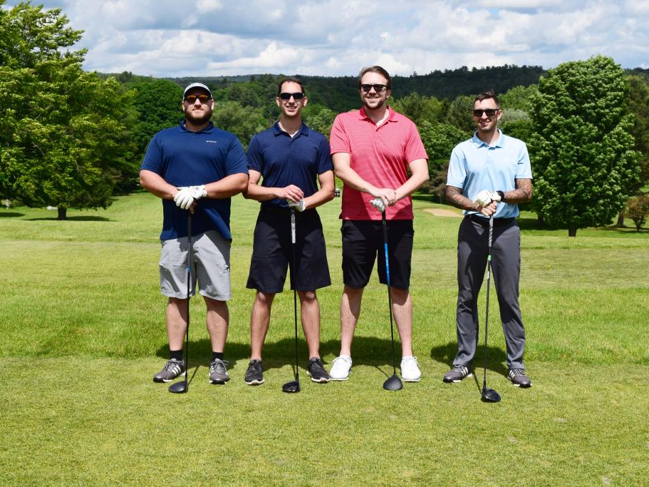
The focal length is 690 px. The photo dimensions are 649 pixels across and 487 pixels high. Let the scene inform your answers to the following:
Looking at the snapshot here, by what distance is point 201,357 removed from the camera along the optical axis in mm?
6928

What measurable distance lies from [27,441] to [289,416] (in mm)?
1704

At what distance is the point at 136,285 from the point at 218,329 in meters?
4.81

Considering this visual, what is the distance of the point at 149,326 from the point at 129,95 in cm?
4299

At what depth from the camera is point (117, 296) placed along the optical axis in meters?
9.66

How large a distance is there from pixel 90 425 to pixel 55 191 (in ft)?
109

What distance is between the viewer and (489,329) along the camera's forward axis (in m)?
7.98

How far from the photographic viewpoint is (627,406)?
5.07 m

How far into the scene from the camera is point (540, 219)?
4429cm

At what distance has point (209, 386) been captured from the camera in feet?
18.9

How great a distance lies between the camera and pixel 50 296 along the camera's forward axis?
9562mm

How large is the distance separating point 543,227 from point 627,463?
4304 centimetres

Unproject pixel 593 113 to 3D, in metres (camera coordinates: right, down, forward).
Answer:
(14.26, -6.87, 36.44)

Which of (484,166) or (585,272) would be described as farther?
(585,272)

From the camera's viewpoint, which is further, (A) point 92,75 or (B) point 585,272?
(A) point 92,75

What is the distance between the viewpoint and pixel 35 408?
5051 mm

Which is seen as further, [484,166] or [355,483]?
[484,166]

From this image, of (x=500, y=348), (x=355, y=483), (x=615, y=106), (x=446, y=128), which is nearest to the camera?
(x=355, y=483)

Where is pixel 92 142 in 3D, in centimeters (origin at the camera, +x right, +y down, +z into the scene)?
(-1261, -550, 3792)

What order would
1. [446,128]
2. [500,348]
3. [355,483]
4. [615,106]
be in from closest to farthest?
[355,483]
[500,348]
[615,106]
[446,128]

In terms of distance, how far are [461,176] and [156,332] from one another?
3.80 m

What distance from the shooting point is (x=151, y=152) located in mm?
6004

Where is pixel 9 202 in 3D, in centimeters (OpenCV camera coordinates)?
(-2326, -300, 5170)
